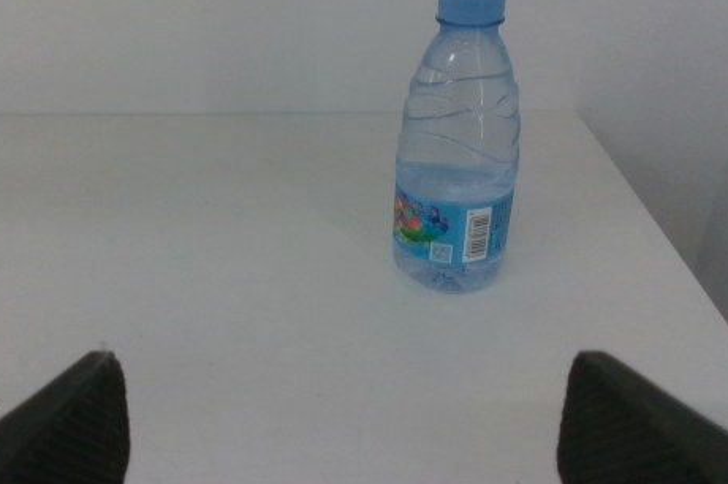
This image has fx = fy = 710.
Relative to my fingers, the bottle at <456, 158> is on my right.
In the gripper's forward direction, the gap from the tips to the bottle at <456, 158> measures 25 cm.
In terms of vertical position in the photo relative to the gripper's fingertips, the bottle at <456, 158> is further up.
